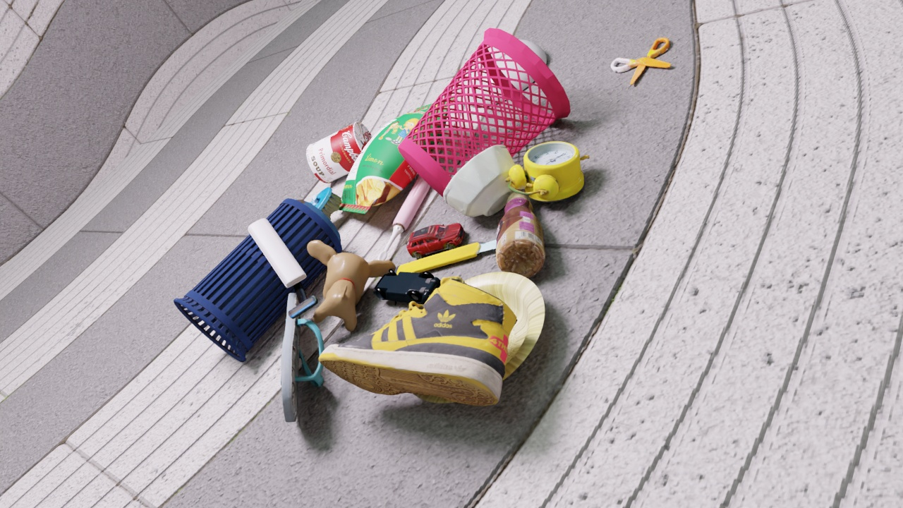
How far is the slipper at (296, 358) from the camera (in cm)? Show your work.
Opposite edges: (295, 292), (293, 422)
True size across the view ≈ 17.6 cm
Apparent size = √((295 − 293)² + (422 − 292)²) = 130 px
Focal length ≈ 650 px
Distance = focal length × true size / apparent size = 650 × 17.6 / 130 = 88.0 cm
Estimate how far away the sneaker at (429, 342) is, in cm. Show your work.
Opposite edges: (321, 353), (504, 375)
True size across the view ≈ 19.9 cm
Apparent size = √((504 − 321)² + (375 − 353)²) = 184 px
Distance = focal length × true size / apparent size = 650 × 19.9 / 184 = 70.3 cm
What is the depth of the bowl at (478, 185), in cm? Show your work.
Opposite edges: (443, 191), (510, 191)
True size across the view ≈ 9.6 cm
Apparent size = 510 − 443 = 67 px
Distance = focal length × true size / apparent size = 650 × 9.6 / 67 = 93.1 cm
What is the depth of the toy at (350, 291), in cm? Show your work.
Opposite edges: (306, 245), (393, 270)
True size across the view ≈ 13.0 cm
Apparent size = √((393 − 306)² + (270 − 245)²) = 91 px
Distance = focal length × true size / apparent size = 650 × 13.0 / 91 = 92.9 cm
